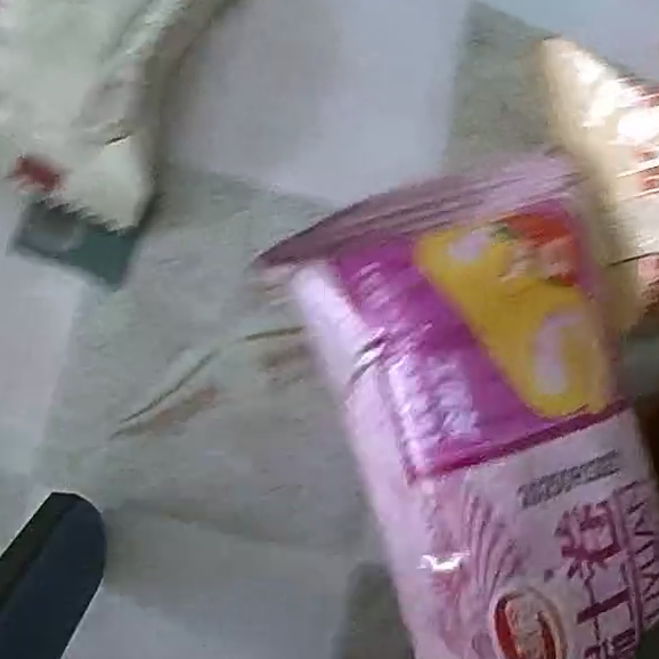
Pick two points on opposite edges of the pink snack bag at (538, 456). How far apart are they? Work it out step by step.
Physical size ≈ 4.3 cm
Endpoints: (372, 507), (638, 426)
Apparent size = √((638 − 372)² + (507 − 426)²) = 278 px
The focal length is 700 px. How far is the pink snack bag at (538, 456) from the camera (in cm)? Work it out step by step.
Depth = focal length × physical size / apparent size = 700 × 4.3 / 278 = 10.8 cm
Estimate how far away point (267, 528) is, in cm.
11.9
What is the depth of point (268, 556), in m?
0.118
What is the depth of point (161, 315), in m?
0.124
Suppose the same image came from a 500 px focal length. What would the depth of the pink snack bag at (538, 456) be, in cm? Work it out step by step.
Depth = focal length × physical size / apparent size = 500 × 4.3 / 278 = 7.7 cm
